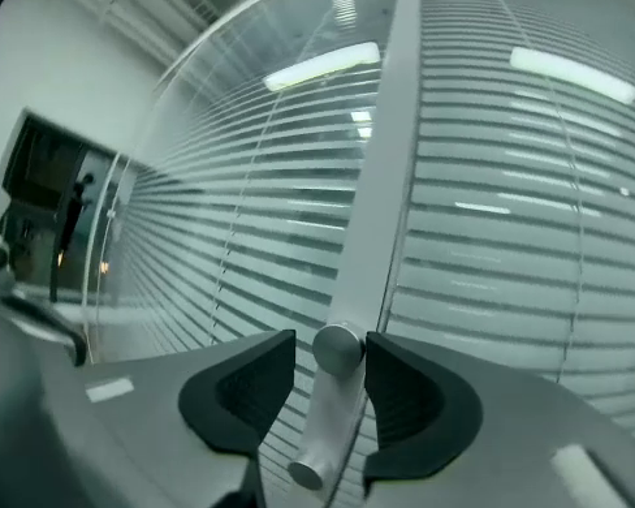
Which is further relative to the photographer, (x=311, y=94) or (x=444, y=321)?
(x=311, y=94)

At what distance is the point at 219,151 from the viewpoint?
291 millimetres

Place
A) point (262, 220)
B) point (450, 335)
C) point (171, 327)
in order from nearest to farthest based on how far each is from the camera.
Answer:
point (450, 335) → point (262, 220) → point (171, 327)

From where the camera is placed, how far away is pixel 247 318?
0.203 metres

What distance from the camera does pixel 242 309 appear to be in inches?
8.20

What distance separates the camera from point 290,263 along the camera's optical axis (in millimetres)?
186

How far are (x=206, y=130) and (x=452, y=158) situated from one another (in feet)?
1.437

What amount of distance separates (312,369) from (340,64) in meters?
0.361

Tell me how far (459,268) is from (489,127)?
0.404 ft

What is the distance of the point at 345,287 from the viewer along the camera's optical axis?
0.410 ft

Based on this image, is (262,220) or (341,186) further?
(262,220)

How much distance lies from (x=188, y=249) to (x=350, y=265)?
0.899 feet

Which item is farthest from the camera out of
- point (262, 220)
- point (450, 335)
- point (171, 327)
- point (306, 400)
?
point (171, 327)

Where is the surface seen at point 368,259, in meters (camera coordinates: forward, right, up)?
(0.119, 0.032, -0.004)

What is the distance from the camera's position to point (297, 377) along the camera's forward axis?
0.532 ft

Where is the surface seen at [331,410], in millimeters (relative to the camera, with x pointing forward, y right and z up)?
(117, 7, -109)

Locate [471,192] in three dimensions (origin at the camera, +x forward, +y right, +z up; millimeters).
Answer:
(113, 111, 44)

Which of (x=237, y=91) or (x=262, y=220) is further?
(x=237, y=91)

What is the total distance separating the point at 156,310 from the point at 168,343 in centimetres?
7.5

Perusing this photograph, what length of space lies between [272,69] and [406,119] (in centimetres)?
32.3

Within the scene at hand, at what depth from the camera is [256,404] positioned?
6.8 cm

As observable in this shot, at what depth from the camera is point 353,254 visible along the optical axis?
0.125 meters

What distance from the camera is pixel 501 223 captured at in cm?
10.2
